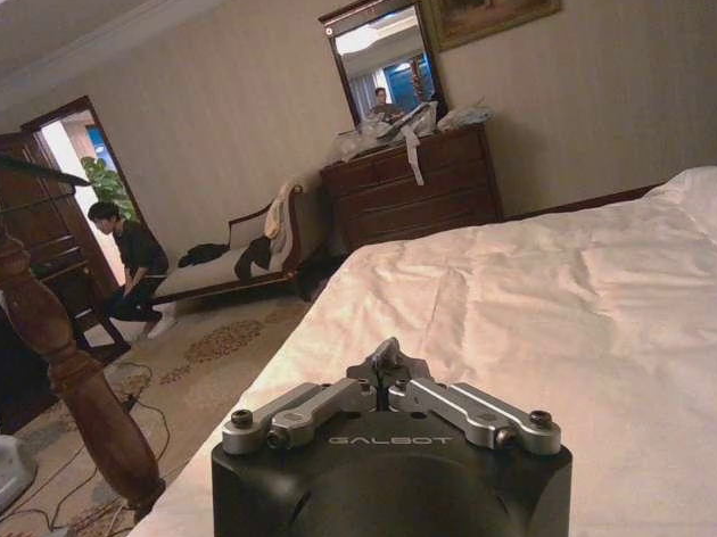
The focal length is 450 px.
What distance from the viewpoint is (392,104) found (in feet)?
11.141

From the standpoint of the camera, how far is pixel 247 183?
4018 mm

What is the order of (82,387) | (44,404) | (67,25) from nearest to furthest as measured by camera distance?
1. (82,387)
2. (44,404)
3. (67,25)

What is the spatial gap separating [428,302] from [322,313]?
329mm

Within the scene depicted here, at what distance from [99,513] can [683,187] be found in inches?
95.33

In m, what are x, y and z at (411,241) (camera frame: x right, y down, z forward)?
(0.206, -0.104, 1.745)

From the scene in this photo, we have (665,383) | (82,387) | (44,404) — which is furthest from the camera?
(44,404)

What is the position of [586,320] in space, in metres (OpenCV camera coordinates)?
(0.448, 0.102, 0.875)

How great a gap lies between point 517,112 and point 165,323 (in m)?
3.321

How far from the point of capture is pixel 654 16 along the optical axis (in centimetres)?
285.0

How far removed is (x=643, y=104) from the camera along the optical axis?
3.039m

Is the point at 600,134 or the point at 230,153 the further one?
the point at 230,153

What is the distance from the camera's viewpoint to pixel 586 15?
9.626 ft

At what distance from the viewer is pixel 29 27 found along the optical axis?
332.7cm

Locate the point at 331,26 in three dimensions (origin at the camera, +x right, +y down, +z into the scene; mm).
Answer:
(-200, -1797, 3290)

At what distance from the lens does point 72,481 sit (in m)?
2.029

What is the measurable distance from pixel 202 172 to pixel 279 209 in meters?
1.303

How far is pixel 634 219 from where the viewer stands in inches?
52.47

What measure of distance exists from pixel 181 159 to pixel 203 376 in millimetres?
2289

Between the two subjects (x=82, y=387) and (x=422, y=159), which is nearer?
(x=82, y=387)

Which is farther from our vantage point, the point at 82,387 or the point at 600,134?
the point at 600,134

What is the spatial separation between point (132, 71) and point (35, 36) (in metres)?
0.707

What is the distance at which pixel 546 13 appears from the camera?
9.772 feet
